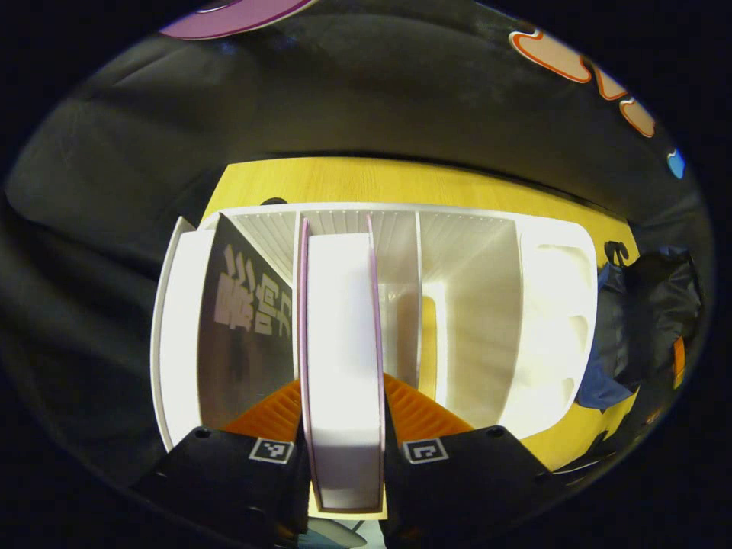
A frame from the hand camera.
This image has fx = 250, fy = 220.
Of the spot at (352, 208) and the spot at (512, 168), which has the smaller depth?
Answer: spot at (352, 208)
Which is farther out, the spot at (545, 209) or the spot at (320, 395)?
Answer: spot at (545, 209)
What's the camera's distance to the yellow table at (393, 179)? Answer in centimeters. A rough figure will do.
Answer: 38
